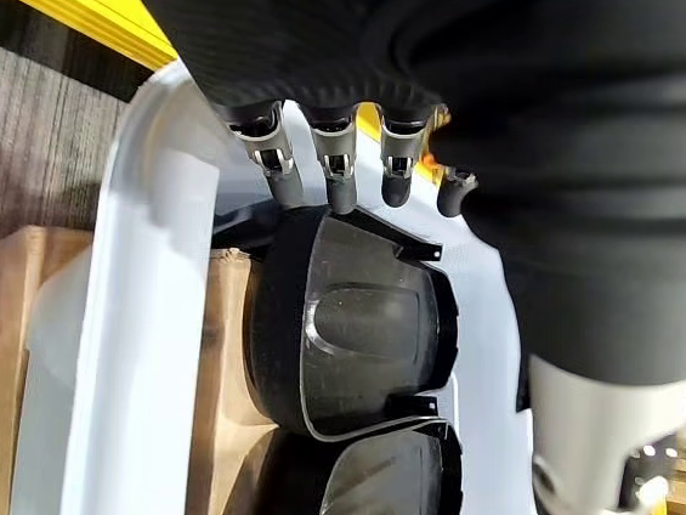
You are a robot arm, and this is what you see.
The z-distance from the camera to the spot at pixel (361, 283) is 30.7 centimeters.
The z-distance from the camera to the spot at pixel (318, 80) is 8.0 centimeters.
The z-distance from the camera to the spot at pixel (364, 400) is 30.1 centimeters.
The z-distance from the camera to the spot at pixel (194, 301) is 12.4 centimeters.
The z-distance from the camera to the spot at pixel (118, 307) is 11.5 centimeters.
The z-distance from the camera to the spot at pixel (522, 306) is 6.5 centimeters.
